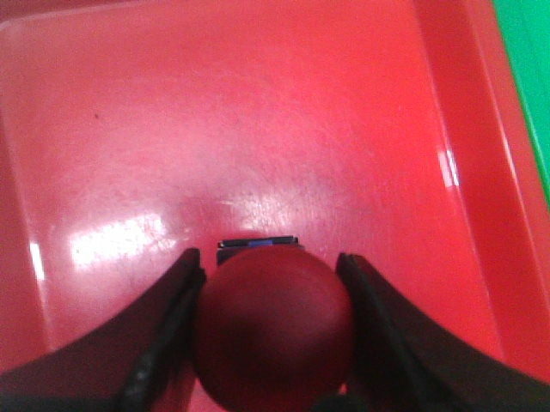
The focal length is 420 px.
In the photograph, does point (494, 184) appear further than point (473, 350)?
Yes

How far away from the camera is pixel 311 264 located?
0.340 ft

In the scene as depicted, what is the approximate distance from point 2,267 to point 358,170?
17.1 cm

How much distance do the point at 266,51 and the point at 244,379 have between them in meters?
0.169

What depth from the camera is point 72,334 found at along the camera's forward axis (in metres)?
0.191

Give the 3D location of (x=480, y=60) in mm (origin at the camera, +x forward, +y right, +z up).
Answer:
(204, 98, 61)

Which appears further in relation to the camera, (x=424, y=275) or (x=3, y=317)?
(x=424, y=275)

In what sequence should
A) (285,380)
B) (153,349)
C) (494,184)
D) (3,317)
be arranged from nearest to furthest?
(153,349), (285,380), (3,317), (494,184)

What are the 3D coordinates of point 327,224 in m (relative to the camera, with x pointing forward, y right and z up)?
(0.212, 0.026, -0.019)

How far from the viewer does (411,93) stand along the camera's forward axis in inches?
8.95

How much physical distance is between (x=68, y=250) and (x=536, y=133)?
227mm

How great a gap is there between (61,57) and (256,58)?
94mm

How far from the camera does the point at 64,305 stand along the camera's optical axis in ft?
0.628

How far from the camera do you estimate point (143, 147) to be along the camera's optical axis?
0.671 ft

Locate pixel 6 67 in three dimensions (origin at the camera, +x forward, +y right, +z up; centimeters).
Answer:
(20.0, -12.7, 5.6)

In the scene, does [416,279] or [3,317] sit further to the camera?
[416,279]

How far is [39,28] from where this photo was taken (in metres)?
0.204

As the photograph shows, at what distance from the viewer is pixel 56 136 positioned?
19.9 cm

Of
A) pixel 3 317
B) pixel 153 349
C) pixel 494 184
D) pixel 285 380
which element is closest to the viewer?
pixel 153 349

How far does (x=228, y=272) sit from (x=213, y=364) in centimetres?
2.0

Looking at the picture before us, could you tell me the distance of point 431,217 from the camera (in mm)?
220

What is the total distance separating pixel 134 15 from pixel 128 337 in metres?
0.182

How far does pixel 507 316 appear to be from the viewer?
21.3cm
